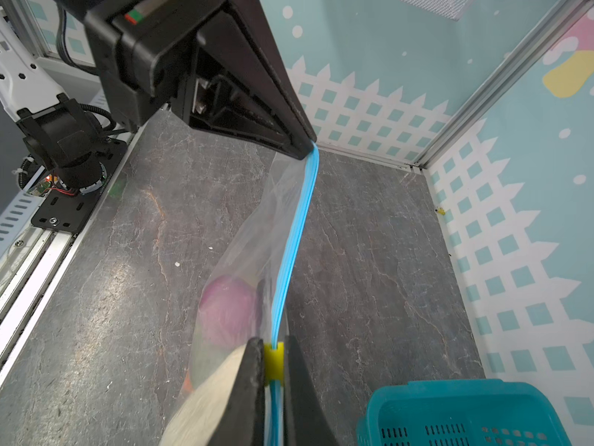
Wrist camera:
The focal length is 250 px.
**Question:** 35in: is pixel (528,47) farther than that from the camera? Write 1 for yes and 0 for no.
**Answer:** 0

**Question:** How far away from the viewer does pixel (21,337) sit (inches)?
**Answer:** ~11.8in.

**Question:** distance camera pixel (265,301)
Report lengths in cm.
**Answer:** ~12.0cm.

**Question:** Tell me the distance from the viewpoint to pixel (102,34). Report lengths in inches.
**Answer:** ~3.3in.

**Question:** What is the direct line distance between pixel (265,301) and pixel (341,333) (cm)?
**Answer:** ~35.0cm.

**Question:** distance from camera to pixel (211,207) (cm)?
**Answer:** ~46.8cm.

